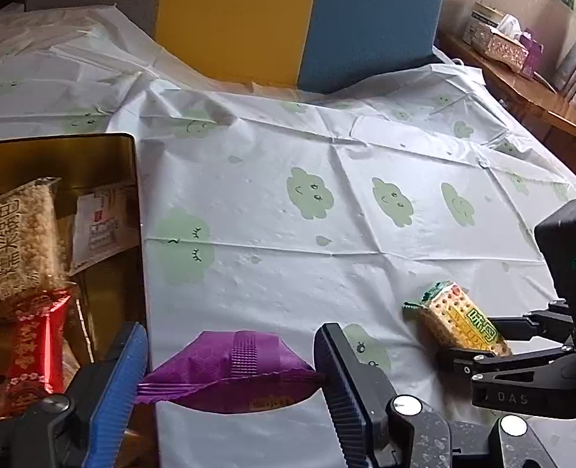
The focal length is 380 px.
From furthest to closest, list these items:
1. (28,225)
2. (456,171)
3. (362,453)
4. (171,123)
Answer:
(456,171)
(171,123)
(28,225)
(362,453)

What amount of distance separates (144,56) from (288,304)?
64.1 cm

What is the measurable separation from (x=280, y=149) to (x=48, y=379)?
30.8 cm

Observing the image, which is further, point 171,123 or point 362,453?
point 171,123

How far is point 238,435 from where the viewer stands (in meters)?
0.186

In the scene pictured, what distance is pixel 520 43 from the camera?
100.0 centimetres

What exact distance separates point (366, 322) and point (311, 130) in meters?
0.241

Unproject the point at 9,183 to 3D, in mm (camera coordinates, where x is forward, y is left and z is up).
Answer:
(248, 225, 42)

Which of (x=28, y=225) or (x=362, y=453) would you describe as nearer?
(x=362, y=453)

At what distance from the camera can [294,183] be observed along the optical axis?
1.156 ft

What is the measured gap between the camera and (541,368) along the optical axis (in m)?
0.172

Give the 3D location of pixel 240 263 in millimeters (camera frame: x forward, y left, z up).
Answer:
(270, 34, -21)

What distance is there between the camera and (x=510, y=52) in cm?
99.7

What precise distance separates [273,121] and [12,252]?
30.4cm

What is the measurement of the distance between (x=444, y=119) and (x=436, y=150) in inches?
14.28

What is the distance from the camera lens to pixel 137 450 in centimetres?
16.2

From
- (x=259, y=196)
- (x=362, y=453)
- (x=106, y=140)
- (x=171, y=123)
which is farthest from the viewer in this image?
(x=171, y=123)

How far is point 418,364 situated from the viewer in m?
0.252

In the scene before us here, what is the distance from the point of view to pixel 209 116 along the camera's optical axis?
38.8cm

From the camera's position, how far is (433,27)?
2.946 ft

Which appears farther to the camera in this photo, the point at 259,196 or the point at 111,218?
the point at 259,196

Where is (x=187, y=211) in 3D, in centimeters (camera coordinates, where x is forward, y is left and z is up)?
(28.9, 7.8, 1.8)

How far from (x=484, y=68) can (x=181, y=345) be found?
44.67 inches
